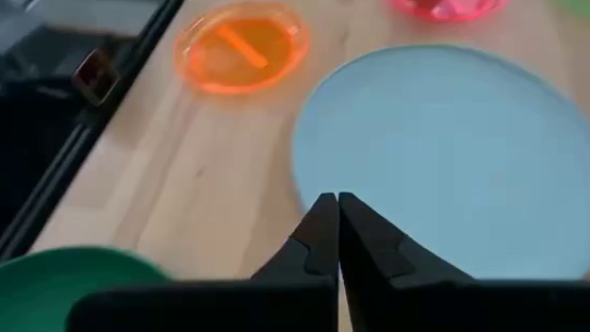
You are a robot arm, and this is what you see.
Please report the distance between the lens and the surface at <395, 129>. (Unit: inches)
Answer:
12.8 in
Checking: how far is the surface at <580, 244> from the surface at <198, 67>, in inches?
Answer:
15.6 in
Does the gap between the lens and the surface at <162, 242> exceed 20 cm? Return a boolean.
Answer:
true
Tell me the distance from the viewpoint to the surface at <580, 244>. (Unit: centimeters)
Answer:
25.5 cm
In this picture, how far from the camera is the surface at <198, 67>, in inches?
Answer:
15.6 in
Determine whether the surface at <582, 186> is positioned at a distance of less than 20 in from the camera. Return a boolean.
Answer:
true
